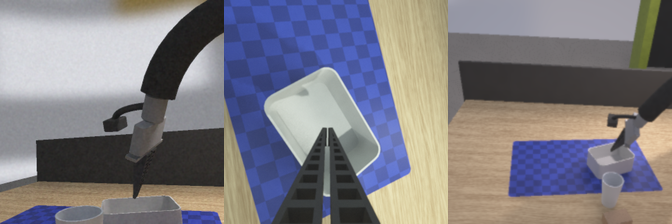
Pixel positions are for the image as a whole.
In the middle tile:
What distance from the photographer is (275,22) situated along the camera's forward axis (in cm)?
21.2

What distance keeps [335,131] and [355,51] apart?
18.1cm

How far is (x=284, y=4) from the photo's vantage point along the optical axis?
21.8 centimetres

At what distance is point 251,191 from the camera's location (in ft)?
0.62

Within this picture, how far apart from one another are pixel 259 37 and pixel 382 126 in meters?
0.31

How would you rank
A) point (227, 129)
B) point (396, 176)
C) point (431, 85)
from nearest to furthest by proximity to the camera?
point (227, 129) → point (396, 176) → point (431, 85)

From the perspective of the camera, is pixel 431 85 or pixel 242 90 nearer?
pixel 242 90

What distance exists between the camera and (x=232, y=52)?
0.618 feet

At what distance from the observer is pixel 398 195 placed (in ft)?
0.91

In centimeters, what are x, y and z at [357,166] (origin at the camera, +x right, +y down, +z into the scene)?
(3.3, 8.8, 18.8)

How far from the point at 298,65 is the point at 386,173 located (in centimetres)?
30.2

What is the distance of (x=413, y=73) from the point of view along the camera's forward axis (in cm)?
31.0

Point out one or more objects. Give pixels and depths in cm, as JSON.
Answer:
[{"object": "bin", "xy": [319, 113], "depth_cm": 22.7}]

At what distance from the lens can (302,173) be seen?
0.233 feet

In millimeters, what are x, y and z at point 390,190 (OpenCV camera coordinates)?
(123, 180, 272)

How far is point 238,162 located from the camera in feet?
0.60

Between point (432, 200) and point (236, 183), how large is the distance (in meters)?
0.44
